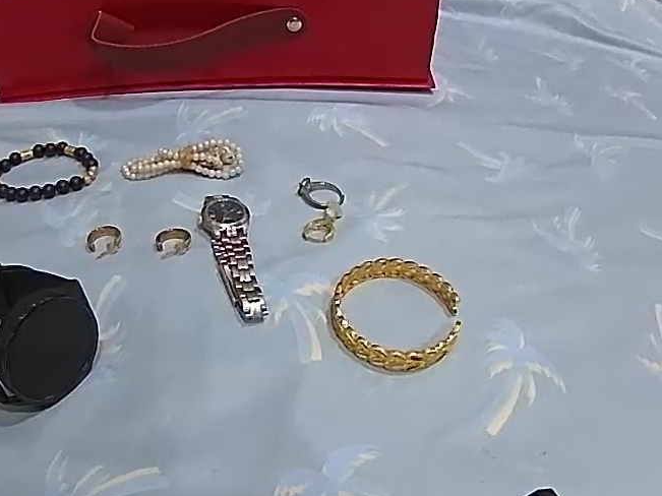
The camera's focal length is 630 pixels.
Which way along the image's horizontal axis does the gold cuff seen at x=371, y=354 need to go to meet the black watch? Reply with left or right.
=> left
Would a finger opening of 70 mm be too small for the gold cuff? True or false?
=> False.
